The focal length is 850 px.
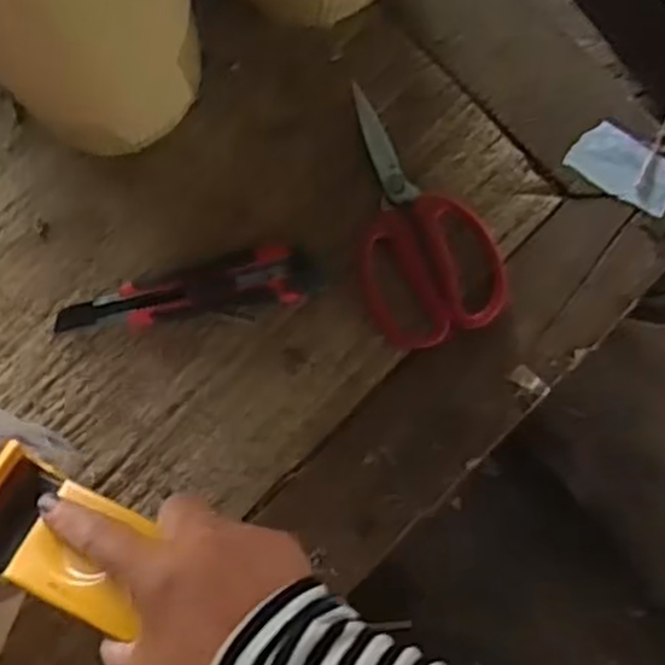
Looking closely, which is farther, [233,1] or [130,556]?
[233,1]

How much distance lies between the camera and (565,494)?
1286 mm

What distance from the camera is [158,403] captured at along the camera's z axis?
59.2 cm

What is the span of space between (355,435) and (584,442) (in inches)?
29.01

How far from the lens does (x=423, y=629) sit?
116.7 cm

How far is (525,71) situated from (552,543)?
85.2 cm

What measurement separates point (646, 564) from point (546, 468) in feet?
0.642

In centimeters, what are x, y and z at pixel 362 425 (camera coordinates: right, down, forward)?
(2.2, 6.8, 61.8)

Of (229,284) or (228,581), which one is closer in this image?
(228,581)

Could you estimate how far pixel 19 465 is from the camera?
43.4 centimetres

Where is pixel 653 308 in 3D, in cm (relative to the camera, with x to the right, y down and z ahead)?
(40.8, -3.0, 111.5)

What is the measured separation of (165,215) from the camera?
606 mm

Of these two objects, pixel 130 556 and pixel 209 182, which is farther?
pixel 209 182

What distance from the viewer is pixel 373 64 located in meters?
0.625

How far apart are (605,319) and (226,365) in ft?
0.903

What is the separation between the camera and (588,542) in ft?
4.217

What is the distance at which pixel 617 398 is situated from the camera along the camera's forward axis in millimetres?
1230

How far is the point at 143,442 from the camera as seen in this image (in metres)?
0.589

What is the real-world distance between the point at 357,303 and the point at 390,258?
40 mm

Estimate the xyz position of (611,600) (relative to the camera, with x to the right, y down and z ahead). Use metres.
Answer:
(0.423, 0.408, 1.303)

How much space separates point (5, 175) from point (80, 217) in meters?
0.060
